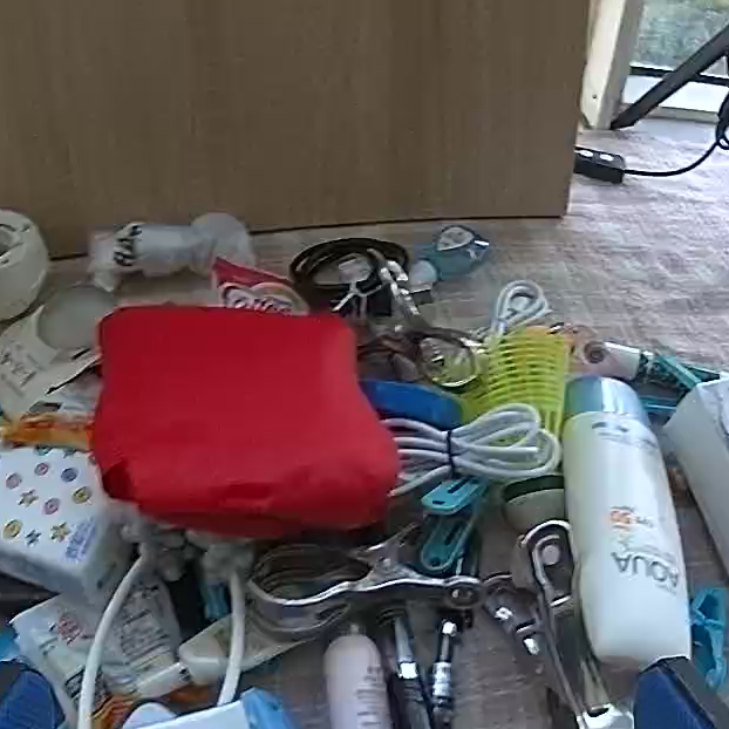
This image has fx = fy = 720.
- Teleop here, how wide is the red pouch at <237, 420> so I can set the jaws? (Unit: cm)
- about 9.9 cm
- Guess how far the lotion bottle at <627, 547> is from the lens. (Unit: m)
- about 0.227 m
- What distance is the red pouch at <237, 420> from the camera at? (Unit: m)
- about 0.231 m
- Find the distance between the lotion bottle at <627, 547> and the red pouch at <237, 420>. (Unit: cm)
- about 13.6 cm
